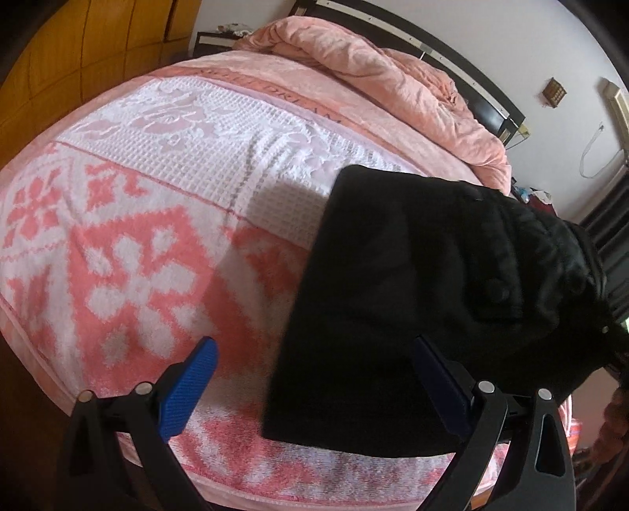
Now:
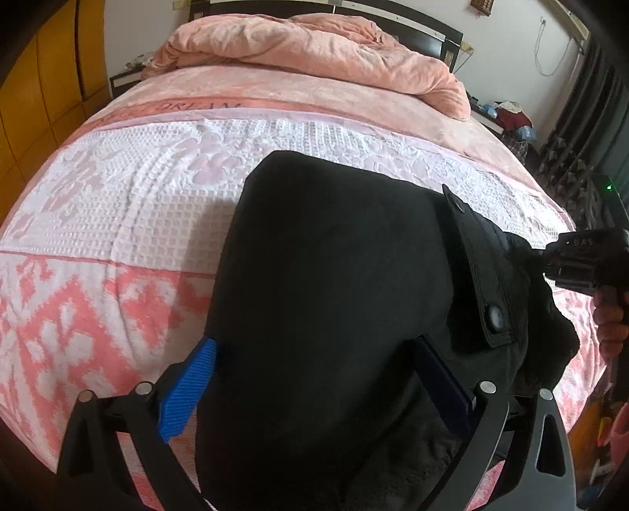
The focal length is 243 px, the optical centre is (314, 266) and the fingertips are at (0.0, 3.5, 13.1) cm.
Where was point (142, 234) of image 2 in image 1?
[265, 201]
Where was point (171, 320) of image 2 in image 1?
[292, 286]
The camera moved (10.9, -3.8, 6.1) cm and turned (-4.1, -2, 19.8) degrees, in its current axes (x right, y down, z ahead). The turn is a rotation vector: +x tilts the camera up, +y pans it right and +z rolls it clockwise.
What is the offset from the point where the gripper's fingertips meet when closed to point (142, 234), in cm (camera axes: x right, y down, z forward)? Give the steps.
In image 1: (265, 201)
Lens distortion: too large to triangulate
Estimated depth ≈ 20.8 cm
Right of the camera ≈ -18.1 cm
Down from the camera ≈ -3.4 cm
Offset = (right, down, depth) − fingertips = (-18.1, -3.4, 20.8) − (0.0, 3.5, 13.1) = (-18.1, -6.9, 7.7) cm
Between the fingers? no
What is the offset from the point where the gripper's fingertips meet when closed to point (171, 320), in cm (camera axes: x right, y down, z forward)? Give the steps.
In image 1: (292, 286)
Lens distortion: too large to triangulate
Estimated depth ≈ 17.2 cm
Right of the camera ≈ -11.8 cm
Down from the camera ≈ 4.4 cm
Offset = (right, down, depth) − fingertips = (-11.8, 4.4, 17.2) − (0.0, 3.5, 13.1) = (-11.8, 0.9, 4.1) cm
Between the fingers? no
